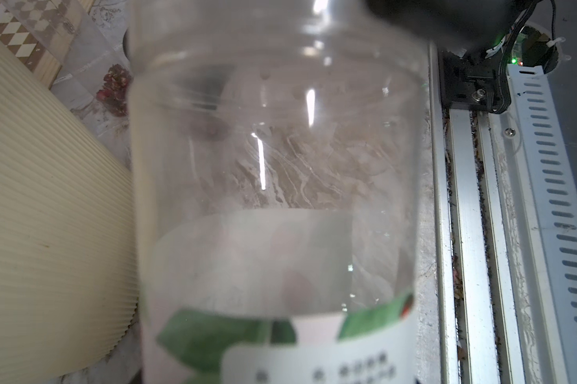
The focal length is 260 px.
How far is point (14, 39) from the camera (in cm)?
40.6
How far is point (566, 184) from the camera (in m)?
0.273
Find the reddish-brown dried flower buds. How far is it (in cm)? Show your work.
Location: (114, 81)
Edge pixels: (110, 112), (116, 64)
Size in the image = sqrt((116 - 110)^2 + (112 - 64)^2) = 48 px
Physical size ≈ 5.7 cm
Distance from the camera = focal length * physical size / size in the image = 260 * 5.7 / 48 = 30.9 cm
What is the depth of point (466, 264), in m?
0.253
